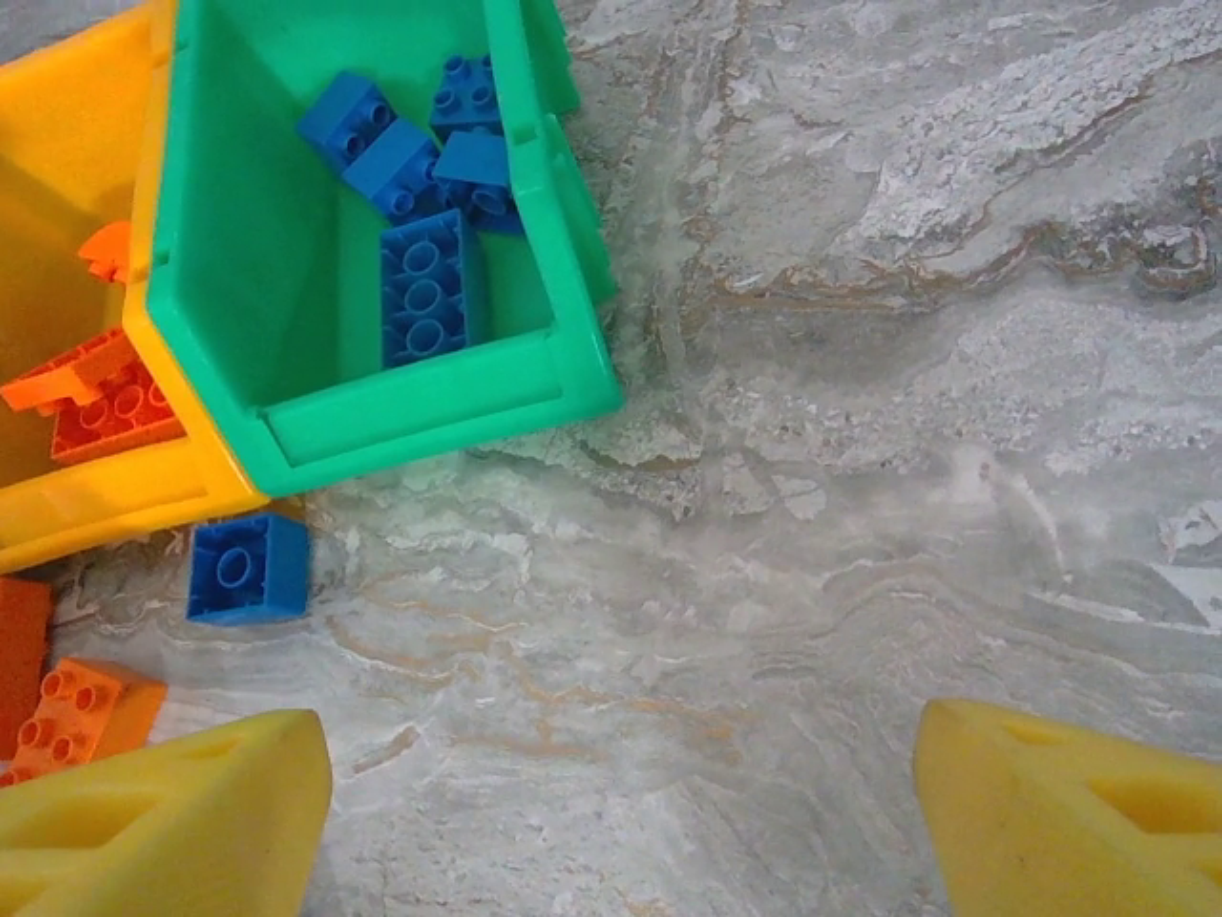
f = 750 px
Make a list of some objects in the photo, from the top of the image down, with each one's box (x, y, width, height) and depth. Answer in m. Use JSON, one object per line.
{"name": "green plastic bin", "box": [149, 0, 473, 497], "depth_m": 0.247}
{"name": "yellow plastic bin", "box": [0, 0, 265, 573], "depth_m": 0.288}
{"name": "blue toy brick", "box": [430, 55, 74, 86], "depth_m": 0.281}
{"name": "blue toy brick", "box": [298, 71, 99, 101], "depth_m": 0.280}
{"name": "blue toy brick", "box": [342, 118, 101, 107], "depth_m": 0.263}
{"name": "blue toy brick", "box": [433, 130, 90, 105], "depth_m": 0.252}
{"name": "blue toy brick", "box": [380, 210, 109, 159], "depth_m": 0.259}
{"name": "orange toy brick", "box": [78, 222, 54, 61], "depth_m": 0.294}
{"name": "orange toy brick", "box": [0, 329, 137, 87], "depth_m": 0.251}
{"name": "orange toy brick", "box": [52, 361, 133, 103], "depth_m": 0.272}
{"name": "blue toy brick", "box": [187, 512, 122, 113], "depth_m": 0.241}
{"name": "orange toy brick", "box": [0, 577, 53, 183], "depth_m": 0.273}
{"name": "orange toy brick", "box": [0, 659, 166, 128], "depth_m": 0.240}

